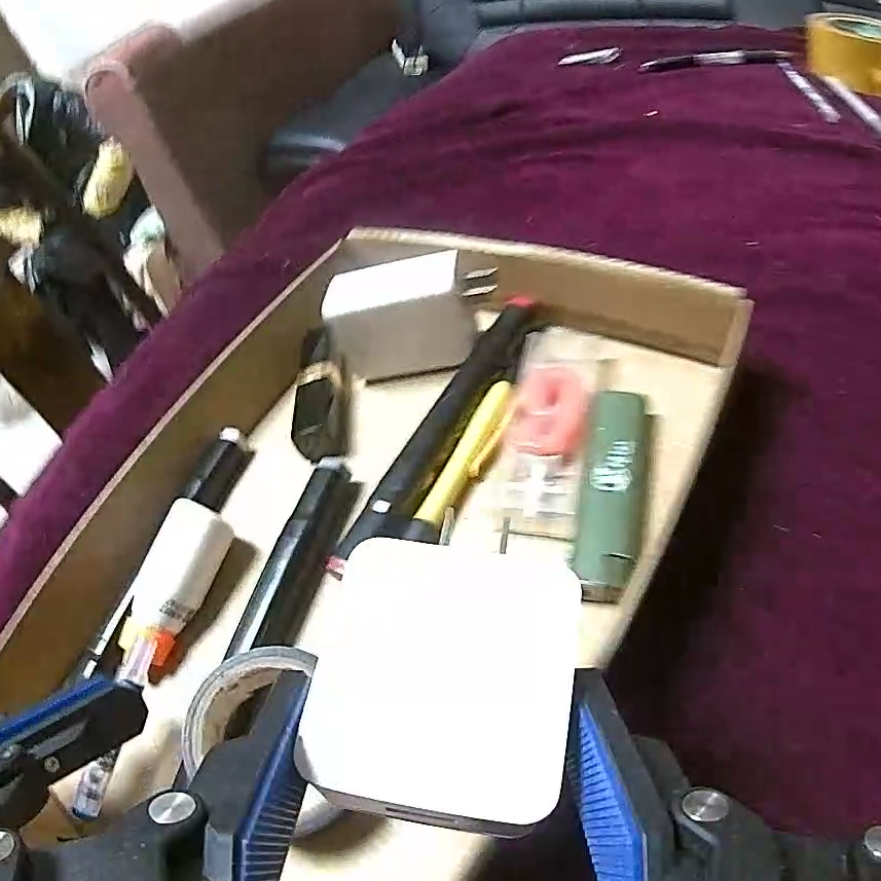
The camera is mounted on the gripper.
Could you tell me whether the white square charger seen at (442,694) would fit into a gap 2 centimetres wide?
no
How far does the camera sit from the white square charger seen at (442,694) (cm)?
That's 10.4 centimetres.
